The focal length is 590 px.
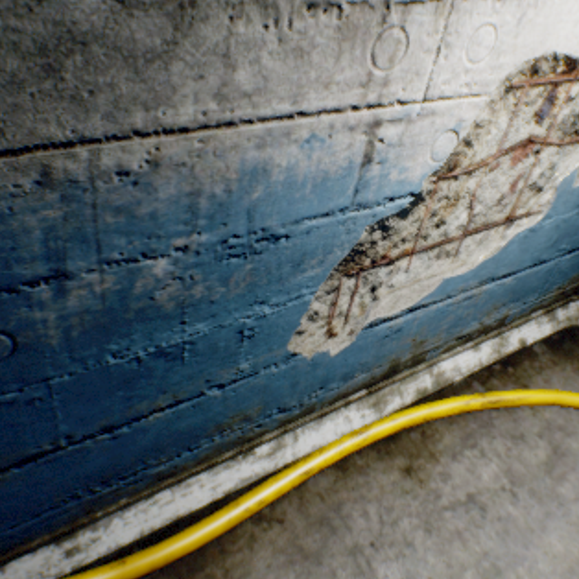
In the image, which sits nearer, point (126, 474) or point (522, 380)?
point (126, 474)

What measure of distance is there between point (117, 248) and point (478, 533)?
188 cm

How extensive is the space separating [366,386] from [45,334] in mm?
1494

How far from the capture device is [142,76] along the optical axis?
1.16 meters

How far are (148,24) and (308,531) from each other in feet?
6.29

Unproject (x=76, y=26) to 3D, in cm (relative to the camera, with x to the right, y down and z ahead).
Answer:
(-36, -45, 105)

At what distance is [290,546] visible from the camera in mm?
2295

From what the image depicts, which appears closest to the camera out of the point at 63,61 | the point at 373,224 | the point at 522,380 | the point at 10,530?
the point at 63,61

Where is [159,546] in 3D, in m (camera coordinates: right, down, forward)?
(-0.43, 0.89, 2.19)

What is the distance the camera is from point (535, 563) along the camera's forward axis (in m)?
2.33

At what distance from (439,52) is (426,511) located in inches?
72.0

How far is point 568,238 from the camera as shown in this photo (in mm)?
2730

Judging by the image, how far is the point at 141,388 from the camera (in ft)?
5.96

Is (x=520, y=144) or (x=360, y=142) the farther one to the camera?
(x=520, y=144)

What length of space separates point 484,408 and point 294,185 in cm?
179

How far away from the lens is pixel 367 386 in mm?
2637

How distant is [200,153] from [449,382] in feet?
6.56

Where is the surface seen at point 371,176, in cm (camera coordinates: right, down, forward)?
(25, -33, 169)

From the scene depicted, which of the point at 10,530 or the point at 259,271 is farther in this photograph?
the point at 10,530

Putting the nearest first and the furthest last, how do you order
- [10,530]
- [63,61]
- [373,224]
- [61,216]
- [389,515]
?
[63,61], [61,216], [373,224], [10,530], [389,515]

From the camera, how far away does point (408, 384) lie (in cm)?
277

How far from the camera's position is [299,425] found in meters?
2.49

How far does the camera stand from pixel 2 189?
1189 millimetres
